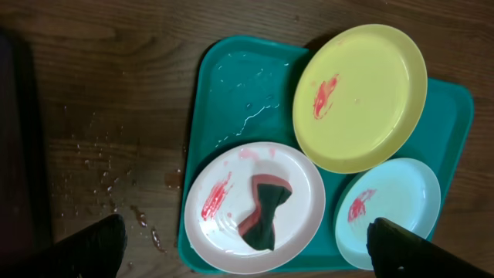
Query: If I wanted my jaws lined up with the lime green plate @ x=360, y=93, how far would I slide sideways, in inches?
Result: right 6
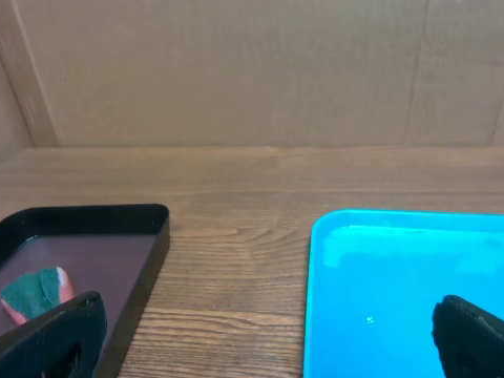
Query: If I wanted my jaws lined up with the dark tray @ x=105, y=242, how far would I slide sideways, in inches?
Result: left 7
